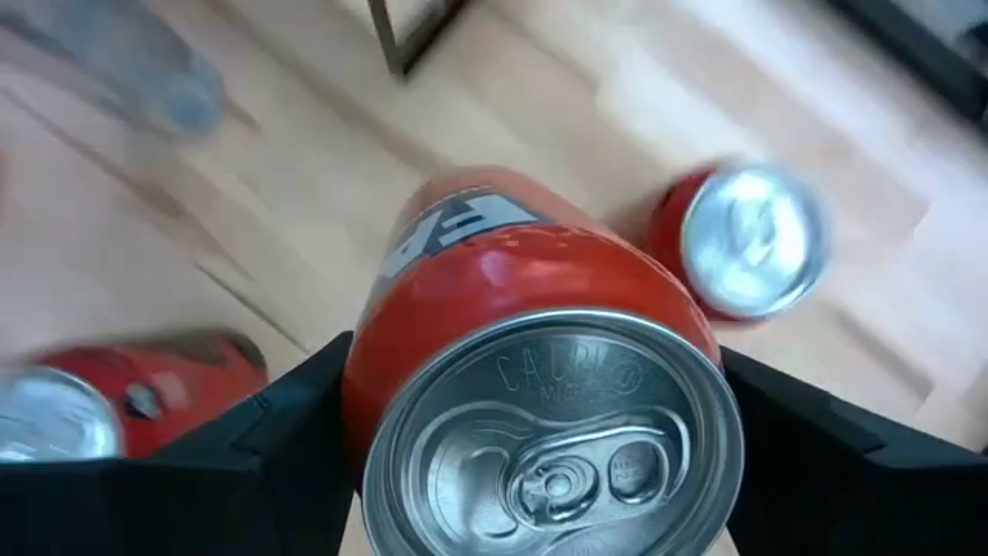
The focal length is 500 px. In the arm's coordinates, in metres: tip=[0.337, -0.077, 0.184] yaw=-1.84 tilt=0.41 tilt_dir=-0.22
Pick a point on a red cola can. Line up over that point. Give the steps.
Red cola can: at (541, 410)
Spot straight below the gripper: (539, 359)
Offset right in the picture ≈ -0.004 m
Offset up in the picture ≈ -0.002 m
Picture right, in the arm's axes = (cos(yaw), sin(yaw)) = (cos(-1.84), sin(-1.84)) = (-0.266, -0.964)
Picture up, in the arm's axes = (-sin(yaw), cos(yaw)) = (0.964, -0.266)
Move = offset right × picture right + offset up × picture up = -0.004 × (-0.266, -0.964) + (-0.002) × (0.964, -0.266) = (-0.001, 0.004) m
Target = tip + move = (0.337, -0.077) + (-0.001, 0.004) = (0.336, -0.073) m
Length of the move = √((-0.001)² + 0.004²) = 0.004 m
Already lined up (within 0.02 m)? 0.004 < 0.02, so yes
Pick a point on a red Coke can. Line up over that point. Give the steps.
Red Coke can: at (735, 237)
Spot straight below the gripper: (539, 359)
Offset right in the picture ≈ 0.075 m
Offset up in the picture ≈ 0.035 m
Picture right, in the arm's axes = (cos(yaw), sin(yaw)) = (cos(-1.84), sin(-1.84)) = (-0.266, -0.964)
Picture up, in the arm's axes = (-sin(yaw), cos(yaw)) = (0.964, -0.266)
Move = offset right × picture right + offset up × picture up = 0.075 × (-0.266, -0.964) + 0.035 × (0.964, -0.266) = (0.014, -0.082) m
Target = tip + move = (0.337, -0.077) + (0.014, -0.082) = (0.351, -0.159) m
Length of the move = √(0.014² + (-0.082)²) = 0.083 m
Already lined up (within 0.02 m)? 0.083 ≥ 0.02, so no
